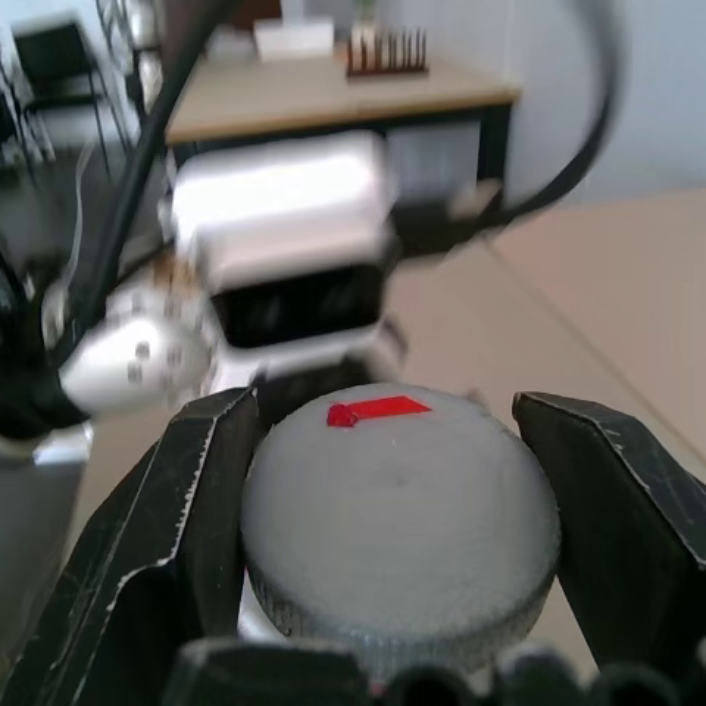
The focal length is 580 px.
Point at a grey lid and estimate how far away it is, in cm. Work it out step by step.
Pixel: (400, 536)
Edges: (245, 542), (556, 516)
Size in pixels = √((556 − 245)² + (542 − 516)²) = 312 px
True size ≈ 4.3 cm
Distance from the camera = focal length × true size ÷ size in pixels = 580 × 4.3 ÷ 312 = 8.0 cm
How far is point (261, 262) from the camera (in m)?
0.121
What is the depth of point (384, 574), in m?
0.074
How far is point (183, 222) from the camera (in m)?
0.121
